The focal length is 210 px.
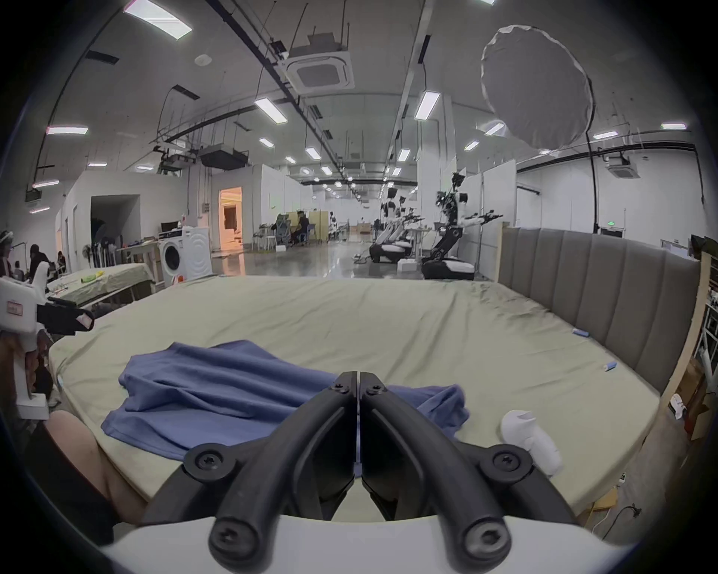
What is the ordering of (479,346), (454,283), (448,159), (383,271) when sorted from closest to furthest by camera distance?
(479,346) < (454,283) < (383,271) < (448,159)

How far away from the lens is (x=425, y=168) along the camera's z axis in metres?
5.55

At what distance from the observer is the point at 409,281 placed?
113.4cm

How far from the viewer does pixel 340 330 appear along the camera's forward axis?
578 millimetres

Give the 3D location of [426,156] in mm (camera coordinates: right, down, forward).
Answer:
(2028, -3943, 5430)

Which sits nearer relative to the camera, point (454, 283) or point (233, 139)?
point (454, 283)

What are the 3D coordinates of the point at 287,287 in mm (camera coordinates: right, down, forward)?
(-336, 2, 967)

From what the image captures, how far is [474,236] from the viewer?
3429 millimetres

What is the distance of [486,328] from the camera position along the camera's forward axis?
1.884 feet

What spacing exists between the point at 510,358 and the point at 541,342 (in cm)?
17.0

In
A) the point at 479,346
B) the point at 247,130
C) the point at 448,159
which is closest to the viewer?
the point at 479,346

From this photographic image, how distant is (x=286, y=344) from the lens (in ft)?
1.60

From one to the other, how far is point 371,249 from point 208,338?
13.000 feet

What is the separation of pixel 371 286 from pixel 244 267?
3.91 metres

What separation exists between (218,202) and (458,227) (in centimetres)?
822.5

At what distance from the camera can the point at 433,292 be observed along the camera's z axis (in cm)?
94.3

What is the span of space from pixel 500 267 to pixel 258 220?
297.96 inches

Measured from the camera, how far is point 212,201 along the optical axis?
21.691ft

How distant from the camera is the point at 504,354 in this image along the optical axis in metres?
0.44

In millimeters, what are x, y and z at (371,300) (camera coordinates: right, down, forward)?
(48, 50, 822)

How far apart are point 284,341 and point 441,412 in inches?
15.52

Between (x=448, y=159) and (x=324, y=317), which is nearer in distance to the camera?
(x=324, y=317)
